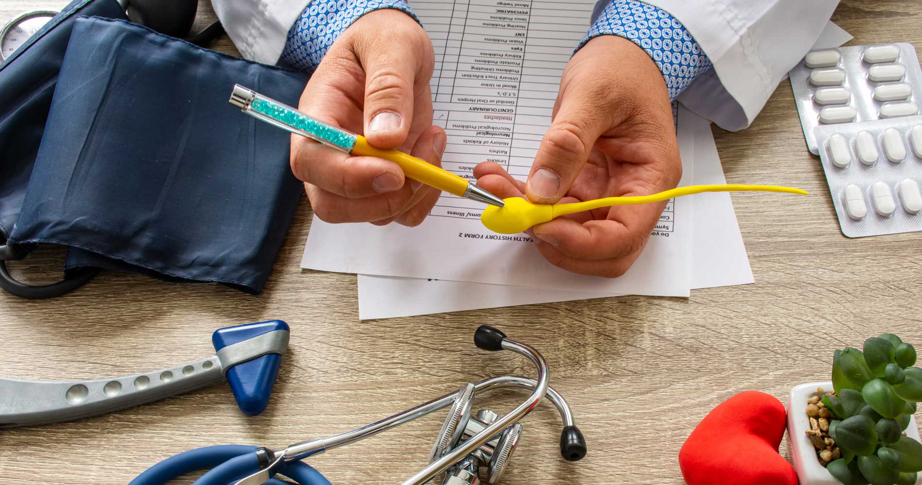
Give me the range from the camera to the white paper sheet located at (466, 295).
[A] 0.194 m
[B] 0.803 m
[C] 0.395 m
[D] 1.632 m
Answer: C
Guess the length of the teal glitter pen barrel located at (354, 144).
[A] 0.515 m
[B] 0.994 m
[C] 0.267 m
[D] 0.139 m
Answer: D
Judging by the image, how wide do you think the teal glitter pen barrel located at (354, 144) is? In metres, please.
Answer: 0.009 m
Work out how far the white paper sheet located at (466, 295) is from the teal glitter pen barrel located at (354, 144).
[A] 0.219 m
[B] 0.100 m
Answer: B
